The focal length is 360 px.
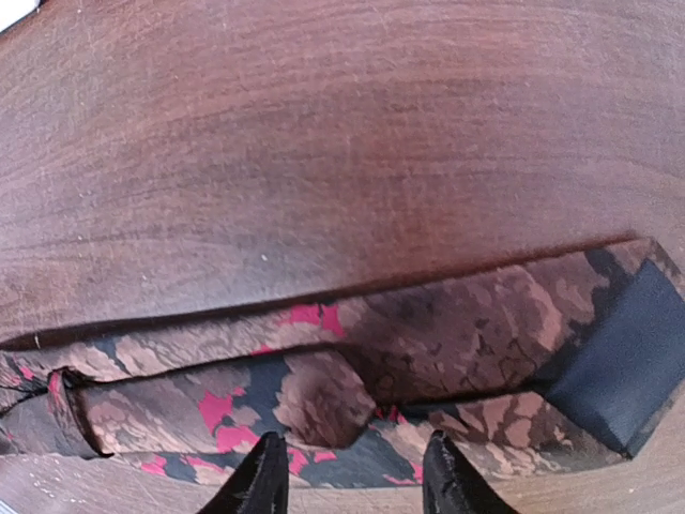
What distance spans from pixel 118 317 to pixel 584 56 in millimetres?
180

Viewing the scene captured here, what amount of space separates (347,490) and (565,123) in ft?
0.48

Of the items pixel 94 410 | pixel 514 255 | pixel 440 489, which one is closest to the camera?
pixel 440 489

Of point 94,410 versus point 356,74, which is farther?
point 94,410

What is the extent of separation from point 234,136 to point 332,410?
0.08 metres

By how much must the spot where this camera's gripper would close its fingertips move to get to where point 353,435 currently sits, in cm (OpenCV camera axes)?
(0.0, -0.1, 0.7)

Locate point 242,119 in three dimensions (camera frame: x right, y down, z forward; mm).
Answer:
(-30, -39, 96)

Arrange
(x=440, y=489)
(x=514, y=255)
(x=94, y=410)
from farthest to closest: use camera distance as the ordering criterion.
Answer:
(x=94, y=410) > (x=514, y=255) > (x=440, y=489)

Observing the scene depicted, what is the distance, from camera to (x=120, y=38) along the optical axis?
96 mm

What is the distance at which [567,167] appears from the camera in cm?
8.6

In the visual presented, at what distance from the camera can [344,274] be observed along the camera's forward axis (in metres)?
0.10

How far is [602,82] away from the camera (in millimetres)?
79

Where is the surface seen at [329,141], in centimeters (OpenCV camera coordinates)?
(-0.5, -3.0, 9.5)

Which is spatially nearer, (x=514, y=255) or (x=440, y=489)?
(x=440, y=489)

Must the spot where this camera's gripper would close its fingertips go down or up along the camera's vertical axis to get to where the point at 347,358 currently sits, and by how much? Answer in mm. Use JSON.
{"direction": "up", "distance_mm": 24}

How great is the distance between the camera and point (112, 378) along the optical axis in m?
0.12

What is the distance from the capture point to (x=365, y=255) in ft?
0.33

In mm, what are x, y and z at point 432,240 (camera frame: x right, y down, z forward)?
(23, -4, 96)

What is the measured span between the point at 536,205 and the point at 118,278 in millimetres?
140

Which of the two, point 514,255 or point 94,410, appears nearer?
point 514,255

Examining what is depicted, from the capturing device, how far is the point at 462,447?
9.6cm

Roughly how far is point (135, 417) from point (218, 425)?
3.8 cm

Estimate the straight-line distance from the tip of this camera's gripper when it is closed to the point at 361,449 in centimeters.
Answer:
1.3

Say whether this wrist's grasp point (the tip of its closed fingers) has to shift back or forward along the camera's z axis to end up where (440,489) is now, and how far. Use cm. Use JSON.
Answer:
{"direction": "back", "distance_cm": 1.9}

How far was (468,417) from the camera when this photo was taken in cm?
9.7

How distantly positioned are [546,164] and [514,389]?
0.07 metres

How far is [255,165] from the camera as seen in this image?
0.324 ft
